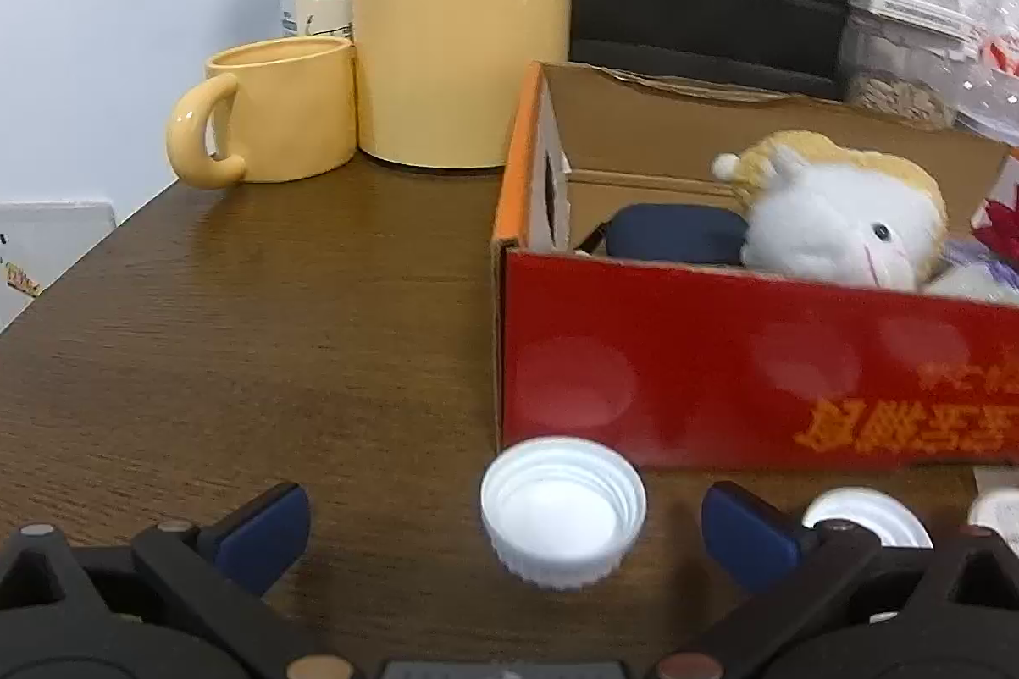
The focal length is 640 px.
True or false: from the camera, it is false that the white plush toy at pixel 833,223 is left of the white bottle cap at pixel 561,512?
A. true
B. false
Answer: A.
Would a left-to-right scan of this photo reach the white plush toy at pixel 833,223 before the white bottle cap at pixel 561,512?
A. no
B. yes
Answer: A.
